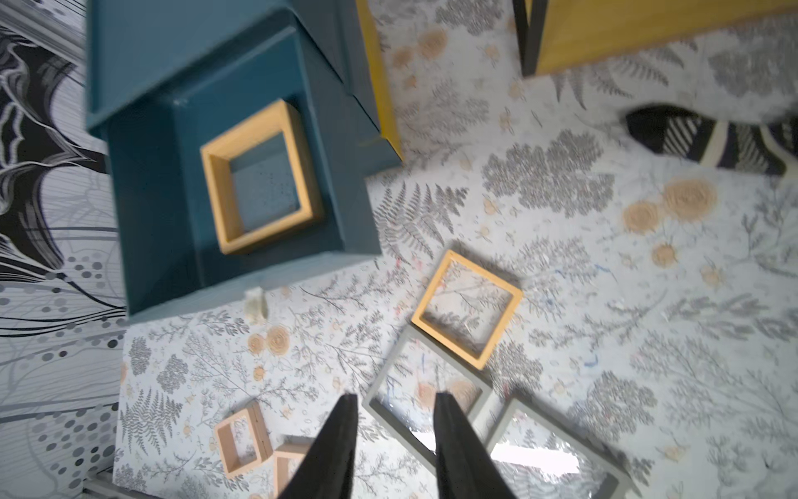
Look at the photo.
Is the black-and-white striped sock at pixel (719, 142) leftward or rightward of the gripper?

I'm going with right.

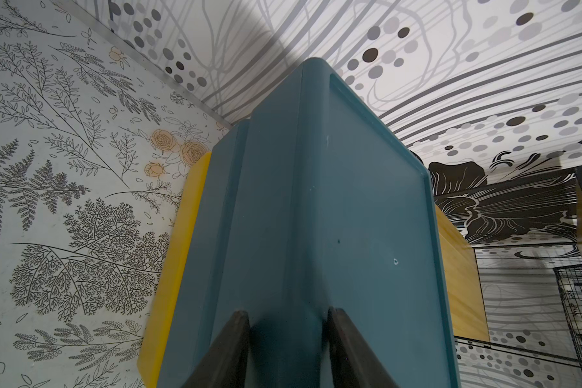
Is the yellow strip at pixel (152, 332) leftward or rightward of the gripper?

I'm going with left.

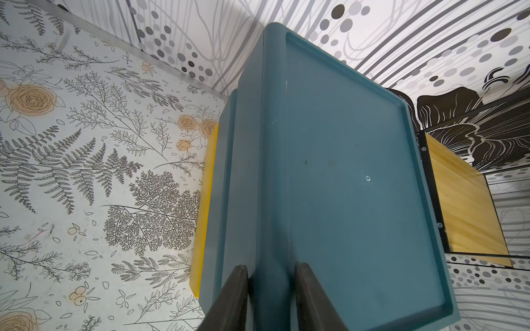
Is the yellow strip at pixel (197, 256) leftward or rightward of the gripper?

I'm going with left.

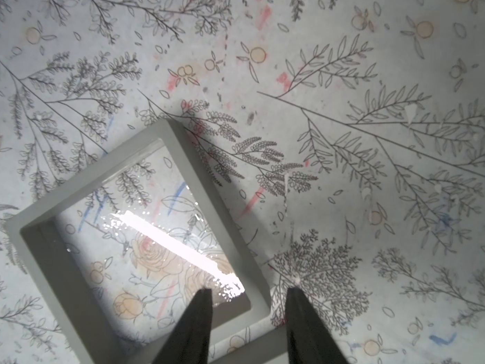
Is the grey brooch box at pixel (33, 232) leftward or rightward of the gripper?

I'm going with left.

